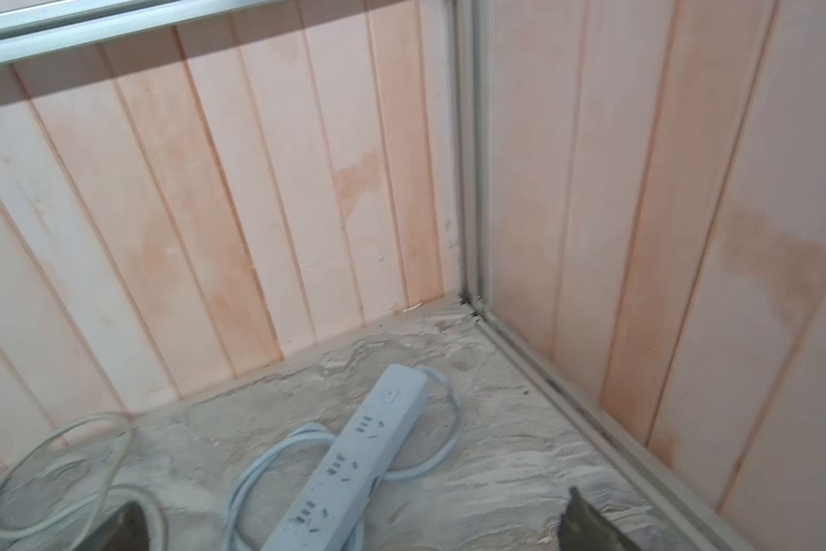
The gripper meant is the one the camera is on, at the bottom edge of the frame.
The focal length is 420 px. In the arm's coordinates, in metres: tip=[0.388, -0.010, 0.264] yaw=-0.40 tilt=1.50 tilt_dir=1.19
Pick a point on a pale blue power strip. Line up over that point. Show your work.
Pale blue power strip: pixel (333, 503)
Where the gripper would land: below the picture
Error right in the picture ≈ -0.064 m
Error up in the picture ≈ 0.146 m
Picture right, in the arm's axes = (cos(yaw), sin(yaw)) = (cos(-0.40), sin(-0.40)) = (0.921, -0.389)
Picture up, in the arm's axes = (-sin(yaw), cos(yaw)) = (0.389, 0.921)
Move = error right × picture right + error up × picture up = -0.064 × (0.921, -0.389) + 0.146 × (0.389, 0.921) = (-0.002, 0.159) m
Target = tip + move = (0.388, -0.010) + (-0.002, 0.159) = (0.386, 0.149) m
Distance to move = √((-0.002)² + 0.159²) = 0.159 m
Already lined up (within 0.02 m)? 0.159 ≥ 0.02, so no
